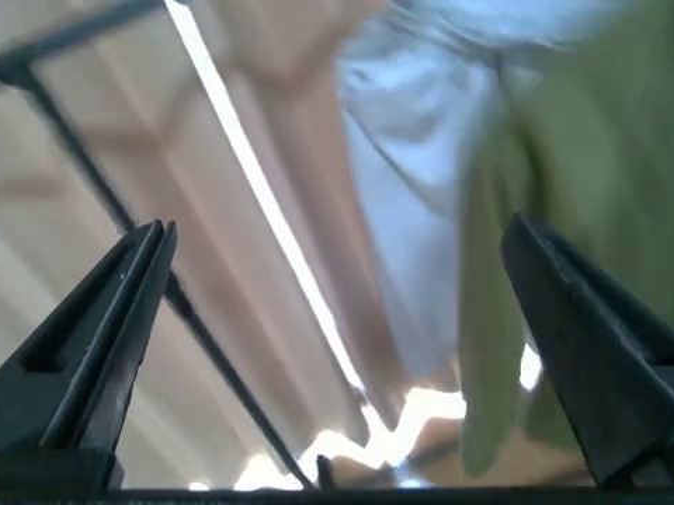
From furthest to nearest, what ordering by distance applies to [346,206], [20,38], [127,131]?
1. [346,206]
2. [127,131]
3. [20,38]

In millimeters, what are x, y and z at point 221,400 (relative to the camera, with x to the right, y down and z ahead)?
(-279, 351, 1076)

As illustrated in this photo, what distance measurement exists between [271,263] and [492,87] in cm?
46.8

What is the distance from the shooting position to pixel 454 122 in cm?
60.2

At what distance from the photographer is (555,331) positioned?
5.45 inches

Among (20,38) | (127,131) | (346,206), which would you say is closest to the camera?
(20,38)

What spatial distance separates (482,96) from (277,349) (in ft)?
2.297

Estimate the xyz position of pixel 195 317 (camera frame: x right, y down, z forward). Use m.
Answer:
(-0.197, 0.090, 0.625)

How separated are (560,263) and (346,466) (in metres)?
1.207

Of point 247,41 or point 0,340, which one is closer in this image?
point 247,41

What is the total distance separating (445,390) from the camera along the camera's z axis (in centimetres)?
125.4

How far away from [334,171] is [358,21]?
0.791 feet

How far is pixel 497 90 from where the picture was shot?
1.751ft

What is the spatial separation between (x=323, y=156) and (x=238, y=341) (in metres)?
0.427

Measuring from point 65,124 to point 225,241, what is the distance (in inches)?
15.88

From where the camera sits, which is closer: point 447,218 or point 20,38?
point 20,38

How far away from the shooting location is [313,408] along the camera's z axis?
1.191m

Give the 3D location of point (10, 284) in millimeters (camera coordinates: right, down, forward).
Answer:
(-536, 52, 712)

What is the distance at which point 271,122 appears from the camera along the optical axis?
672 mm

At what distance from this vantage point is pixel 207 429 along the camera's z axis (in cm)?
107.6

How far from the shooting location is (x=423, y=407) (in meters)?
1.264

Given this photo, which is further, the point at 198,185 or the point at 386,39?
the point at 198,185

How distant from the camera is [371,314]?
1004 mm
